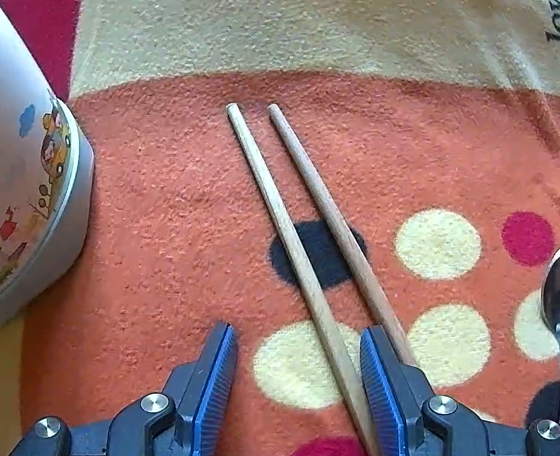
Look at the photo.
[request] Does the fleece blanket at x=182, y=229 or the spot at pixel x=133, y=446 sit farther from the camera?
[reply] The fleece blanket at x=182, y=229
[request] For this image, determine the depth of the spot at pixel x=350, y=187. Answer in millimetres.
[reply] 149 mm
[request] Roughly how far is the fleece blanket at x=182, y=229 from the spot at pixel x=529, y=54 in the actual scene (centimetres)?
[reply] 21.9 cm
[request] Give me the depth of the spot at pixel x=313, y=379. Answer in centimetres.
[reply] 11.9 cm
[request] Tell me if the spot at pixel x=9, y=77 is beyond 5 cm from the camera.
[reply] Yes
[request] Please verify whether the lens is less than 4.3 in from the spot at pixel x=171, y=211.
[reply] No
